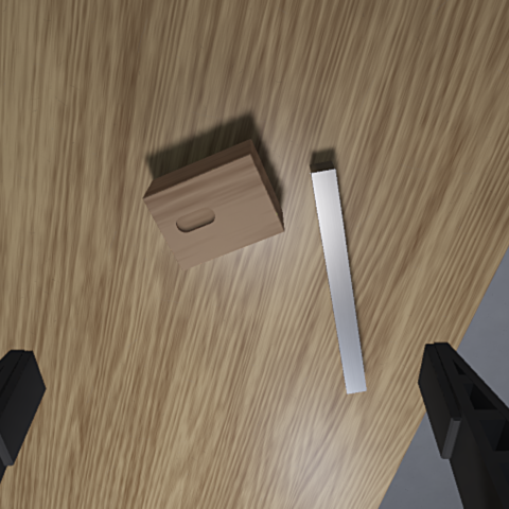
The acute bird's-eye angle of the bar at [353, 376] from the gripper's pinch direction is 80°.
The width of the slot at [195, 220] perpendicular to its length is 12 mm.
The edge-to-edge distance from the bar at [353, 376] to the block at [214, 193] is 25 mm.
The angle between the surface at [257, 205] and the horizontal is 0°.
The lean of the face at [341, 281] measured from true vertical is 90°.
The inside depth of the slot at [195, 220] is 3 mm.
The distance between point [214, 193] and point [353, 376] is 197 mm.
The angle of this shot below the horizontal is 64°.
